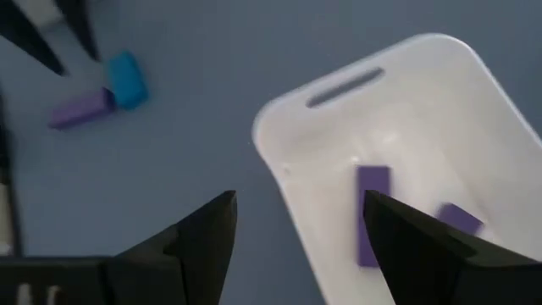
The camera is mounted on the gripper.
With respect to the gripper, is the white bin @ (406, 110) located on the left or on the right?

Confirmed: right.

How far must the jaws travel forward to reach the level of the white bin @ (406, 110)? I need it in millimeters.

Looks like 132mm.

